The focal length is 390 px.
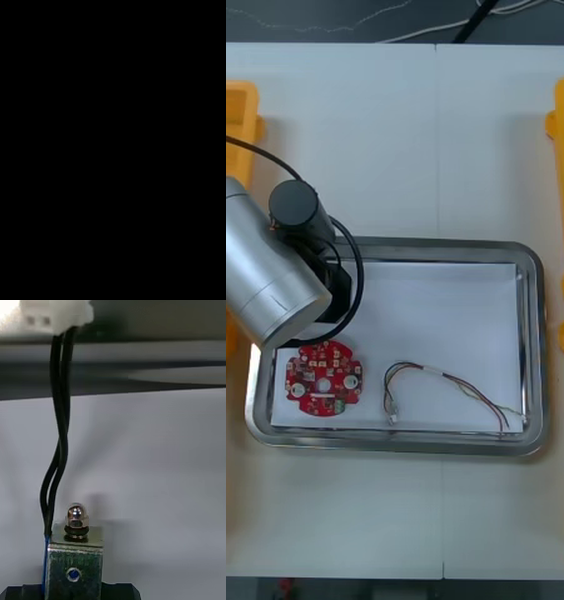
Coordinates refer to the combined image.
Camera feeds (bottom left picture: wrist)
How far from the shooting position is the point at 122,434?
0.106 metres

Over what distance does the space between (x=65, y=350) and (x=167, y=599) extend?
3.30 inches

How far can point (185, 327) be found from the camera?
0.233ft

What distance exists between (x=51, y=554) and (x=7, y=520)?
20 millimetres

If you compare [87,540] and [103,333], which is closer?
[103,333]

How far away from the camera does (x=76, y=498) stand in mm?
109

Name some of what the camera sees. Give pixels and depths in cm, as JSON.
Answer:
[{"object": "white connector", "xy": [59, 306], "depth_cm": 6.7}]

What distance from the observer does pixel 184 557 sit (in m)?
0.118

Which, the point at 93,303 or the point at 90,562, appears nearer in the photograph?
the point at 93,303

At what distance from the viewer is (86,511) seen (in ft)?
0.361

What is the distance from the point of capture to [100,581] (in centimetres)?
9.7

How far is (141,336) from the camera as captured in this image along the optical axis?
0.232ft

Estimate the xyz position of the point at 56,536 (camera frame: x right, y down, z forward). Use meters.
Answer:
(-0.014, 0.021, 0.098)

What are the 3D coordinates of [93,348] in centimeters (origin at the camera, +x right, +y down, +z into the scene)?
(-0.4, -2.0, 7.4)

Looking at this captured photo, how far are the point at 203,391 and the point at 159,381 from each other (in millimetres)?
13

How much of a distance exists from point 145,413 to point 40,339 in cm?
4.3

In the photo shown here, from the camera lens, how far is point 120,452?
0.350 feet
